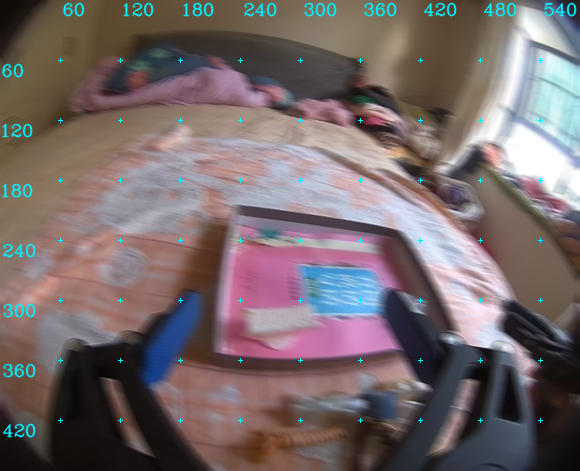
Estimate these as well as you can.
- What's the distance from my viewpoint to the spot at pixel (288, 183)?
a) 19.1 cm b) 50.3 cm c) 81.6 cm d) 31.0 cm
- b
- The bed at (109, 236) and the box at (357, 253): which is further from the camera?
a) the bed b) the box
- b
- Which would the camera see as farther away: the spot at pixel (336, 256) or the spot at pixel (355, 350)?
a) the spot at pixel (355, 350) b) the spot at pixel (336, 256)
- b
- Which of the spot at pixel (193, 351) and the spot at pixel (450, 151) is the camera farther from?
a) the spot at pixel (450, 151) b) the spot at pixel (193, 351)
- a
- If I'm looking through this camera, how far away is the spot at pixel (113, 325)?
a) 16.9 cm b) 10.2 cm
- a
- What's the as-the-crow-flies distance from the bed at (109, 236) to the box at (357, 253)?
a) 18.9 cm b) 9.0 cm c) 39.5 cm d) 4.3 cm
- c
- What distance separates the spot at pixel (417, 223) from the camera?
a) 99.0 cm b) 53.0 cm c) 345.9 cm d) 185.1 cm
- b
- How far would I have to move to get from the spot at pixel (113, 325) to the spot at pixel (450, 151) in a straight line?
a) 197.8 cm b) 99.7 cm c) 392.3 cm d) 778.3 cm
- a
